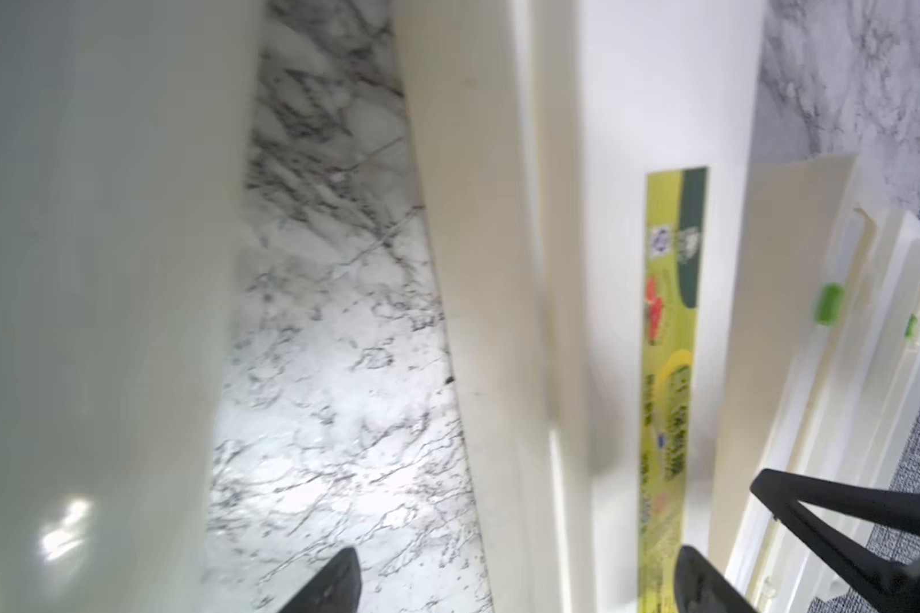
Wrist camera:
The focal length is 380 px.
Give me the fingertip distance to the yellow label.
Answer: roughly 10 cm
